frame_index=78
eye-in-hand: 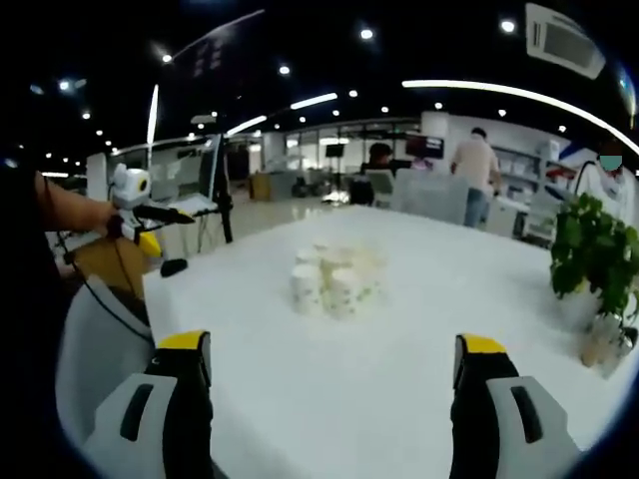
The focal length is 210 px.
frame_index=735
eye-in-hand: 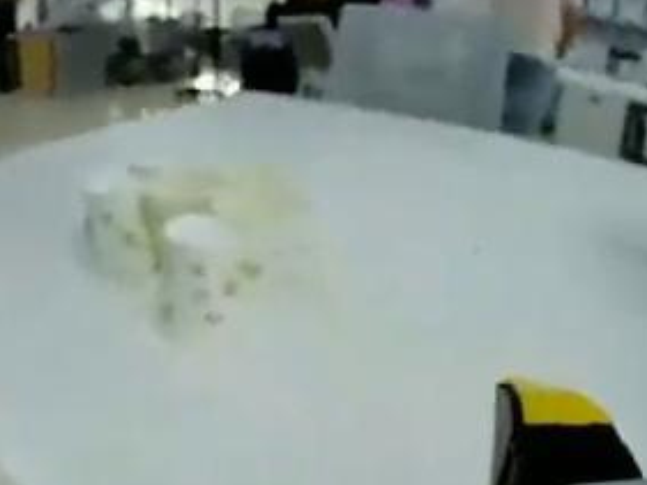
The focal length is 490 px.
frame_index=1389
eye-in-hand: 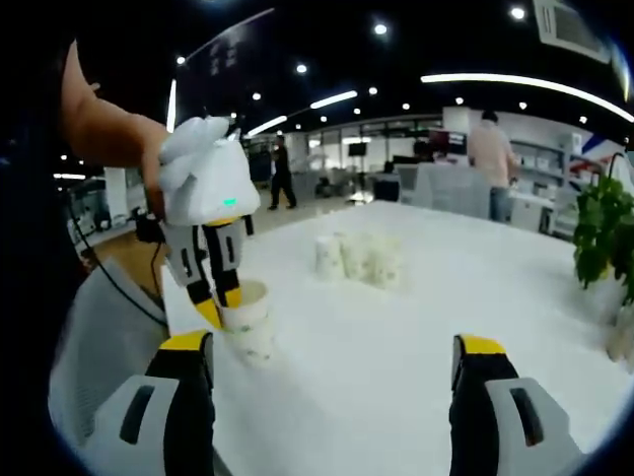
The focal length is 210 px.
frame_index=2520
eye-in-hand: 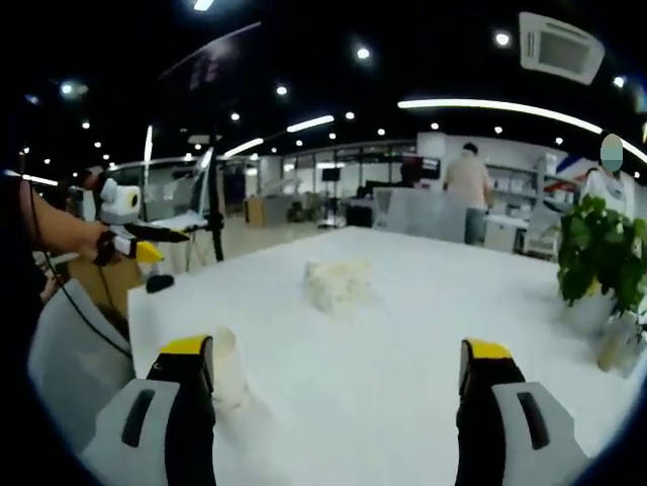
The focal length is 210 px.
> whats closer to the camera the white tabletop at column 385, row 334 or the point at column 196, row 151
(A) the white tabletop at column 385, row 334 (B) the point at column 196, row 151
A
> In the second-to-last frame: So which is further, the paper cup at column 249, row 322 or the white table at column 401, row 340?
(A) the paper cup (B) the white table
B
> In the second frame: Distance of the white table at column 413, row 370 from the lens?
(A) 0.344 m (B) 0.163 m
A
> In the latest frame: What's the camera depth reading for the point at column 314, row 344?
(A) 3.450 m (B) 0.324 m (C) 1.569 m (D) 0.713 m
B
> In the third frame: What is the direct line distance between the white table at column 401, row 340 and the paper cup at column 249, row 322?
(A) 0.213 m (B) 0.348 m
A
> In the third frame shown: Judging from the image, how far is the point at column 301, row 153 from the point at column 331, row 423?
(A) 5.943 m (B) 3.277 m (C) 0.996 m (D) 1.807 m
A
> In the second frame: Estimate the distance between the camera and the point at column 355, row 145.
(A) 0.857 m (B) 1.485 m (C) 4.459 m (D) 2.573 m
A
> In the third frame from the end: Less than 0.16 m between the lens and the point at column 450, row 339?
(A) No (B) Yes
A
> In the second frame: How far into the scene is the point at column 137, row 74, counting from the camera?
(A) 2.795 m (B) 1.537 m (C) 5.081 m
C
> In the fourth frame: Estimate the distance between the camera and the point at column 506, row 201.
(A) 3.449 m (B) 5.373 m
A
